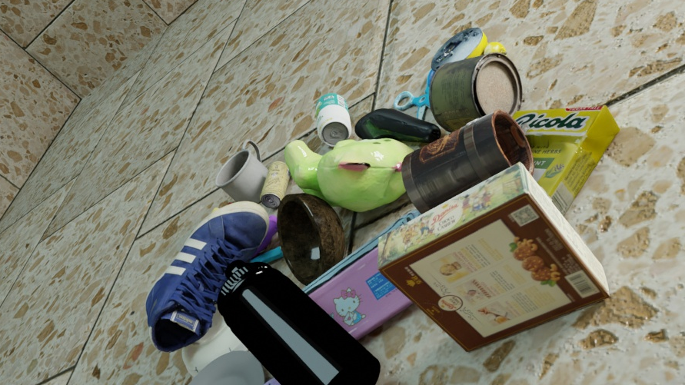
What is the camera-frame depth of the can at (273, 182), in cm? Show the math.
Edges: (282, 161), (269, 208)
True size across the line of sight ≈ 8.1 cm
Size in the image = √((282 − 269)² + (208 − 161)²) = 49 px
Focal length ≈ 710 px
Distance = focal length × true size / size in the image = 710 × 8.1 / 49 = 117.4 cm
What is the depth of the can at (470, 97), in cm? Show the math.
Edges: (429, 103), (520, 77)
True size across the line of sight ≈ 11.7 cm
Size in the image = √((520 − 429)² + (103 − 77)²) = 95 px
Distance = focal length × true size / size in the image = 710 × 11.7 / 95 = 87.4 cm
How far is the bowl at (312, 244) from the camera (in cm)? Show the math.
Edges: (305, 193), (305, 285)
True size across the line of sight ≈ 11.9 cm
Size in the image = 285 − 193 = 92 px
Distance = focal length × true size / size in the image = 710 × 11.9 / 92 = 91.8 cm
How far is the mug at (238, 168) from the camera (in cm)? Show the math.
Edges: (249, 140), (249, 201)
True size across the line of sight ≈ 10.8 cm
Size in the image = 201 − 140 = 61 px
Distance = focal length × true size / size in the image = 710 × 10.8 / 61 = 125.7 cm
